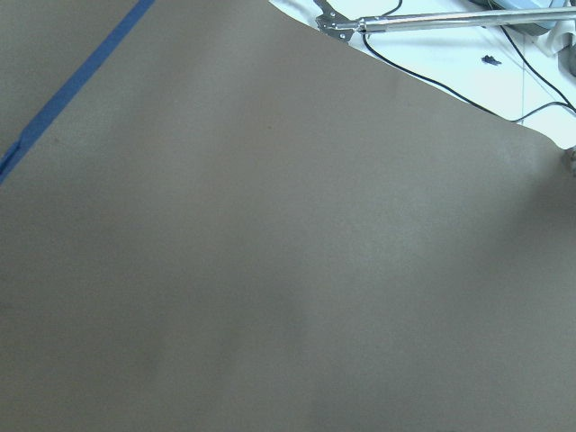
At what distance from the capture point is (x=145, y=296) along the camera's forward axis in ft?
0.716

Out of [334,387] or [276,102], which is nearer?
[334,387]

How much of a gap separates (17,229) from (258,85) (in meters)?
0.180

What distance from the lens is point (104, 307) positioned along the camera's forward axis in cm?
21.0

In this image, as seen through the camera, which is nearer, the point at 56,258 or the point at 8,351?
the point at 8,351

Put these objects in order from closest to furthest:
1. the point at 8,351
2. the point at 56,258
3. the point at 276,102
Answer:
1. the point at 8,351
2. the point at 56,258
3. the point at 276,102

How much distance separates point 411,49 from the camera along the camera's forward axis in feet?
1.807

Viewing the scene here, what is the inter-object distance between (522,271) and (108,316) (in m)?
0.271

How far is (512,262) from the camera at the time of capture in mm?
299

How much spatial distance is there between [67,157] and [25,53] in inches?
3.19

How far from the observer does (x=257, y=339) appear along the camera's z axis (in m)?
0.225

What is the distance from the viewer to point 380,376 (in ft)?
0.769

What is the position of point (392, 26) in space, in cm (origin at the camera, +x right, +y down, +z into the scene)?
(12.7, -23.3, 50.8)

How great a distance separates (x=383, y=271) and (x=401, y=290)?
0.053ft

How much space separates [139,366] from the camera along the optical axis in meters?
0.203

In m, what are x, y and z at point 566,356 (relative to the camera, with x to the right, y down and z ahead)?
(0.184, 0.092, 0.276)

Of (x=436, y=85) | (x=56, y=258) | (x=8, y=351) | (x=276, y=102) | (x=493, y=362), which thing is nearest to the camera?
(x=8, y=351)

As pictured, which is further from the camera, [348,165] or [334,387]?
[348,165]

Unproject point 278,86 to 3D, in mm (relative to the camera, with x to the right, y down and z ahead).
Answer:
(-7, -97, 308)

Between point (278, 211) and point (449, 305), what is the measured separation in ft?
0.410

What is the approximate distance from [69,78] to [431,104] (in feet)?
0.887

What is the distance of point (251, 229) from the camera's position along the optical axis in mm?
252

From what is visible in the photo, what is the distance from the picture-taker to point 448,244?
0.290 m
